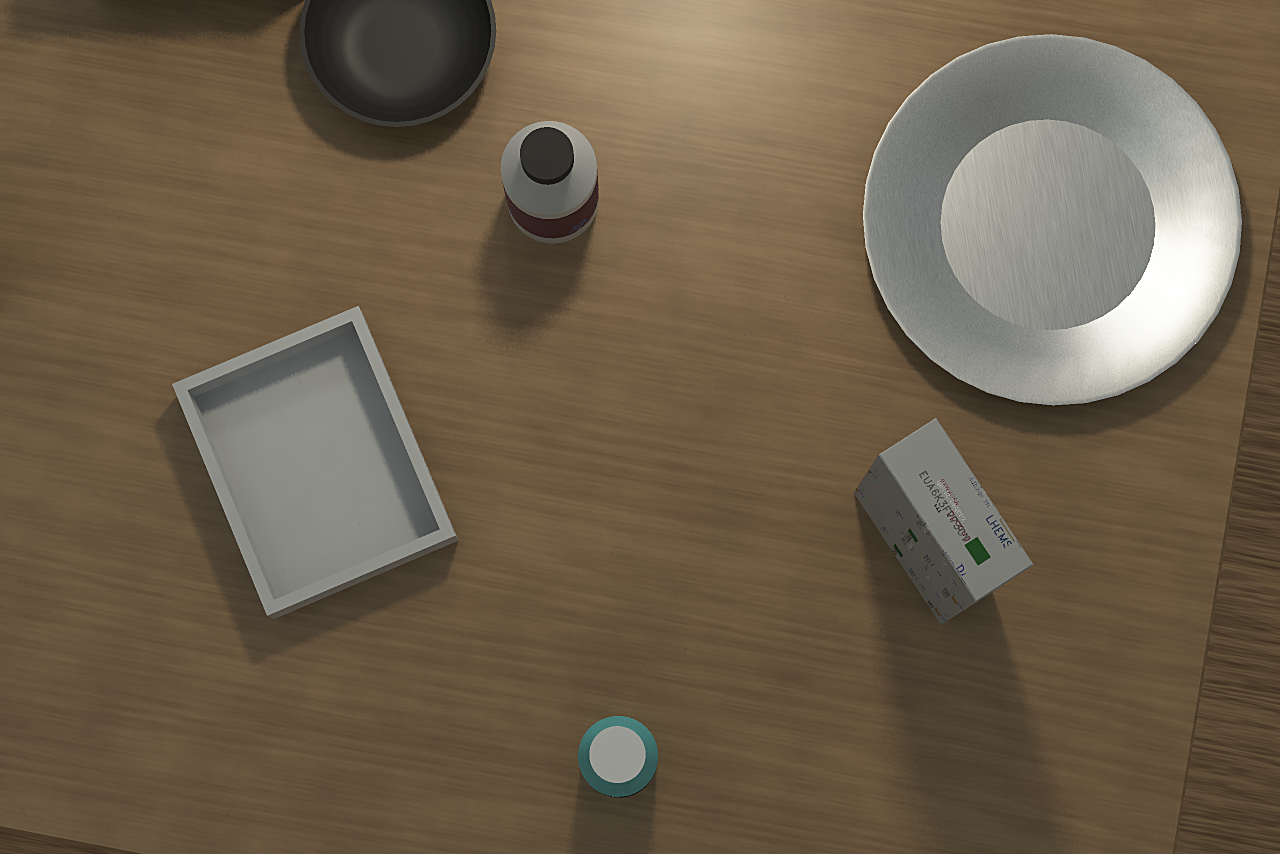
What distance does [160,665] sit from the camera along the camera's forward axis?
1.593m

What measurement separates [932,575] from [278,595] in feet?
1.257

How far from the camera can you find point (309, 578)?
1597 millimetres

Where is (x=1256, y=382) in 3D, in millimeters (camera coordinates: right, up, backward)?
(521, 38, -2306)

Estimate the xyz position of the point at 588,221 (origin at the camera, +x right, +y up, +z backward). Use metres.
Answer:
(-0.031, 0.122, -1.616)

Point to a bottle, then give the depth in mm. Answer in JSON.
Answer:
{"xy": [550, 181], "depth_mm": 1524}

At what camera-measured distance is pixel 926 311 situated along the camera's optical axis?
5.274 feet

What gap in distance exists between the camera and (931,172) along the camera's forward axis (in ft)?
5.334

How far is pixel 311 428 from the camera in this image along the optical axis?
1609 mm

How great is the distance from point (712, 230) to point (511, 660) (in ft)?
0.926

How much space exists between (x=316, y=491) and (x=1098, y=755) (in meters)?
0.482

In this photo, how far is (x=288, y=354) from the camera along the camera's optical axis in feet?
5.277

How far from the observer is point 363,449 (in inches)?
63.29

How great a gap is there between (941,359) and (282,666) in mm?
425

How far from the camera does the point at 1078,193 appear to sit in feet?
5.343
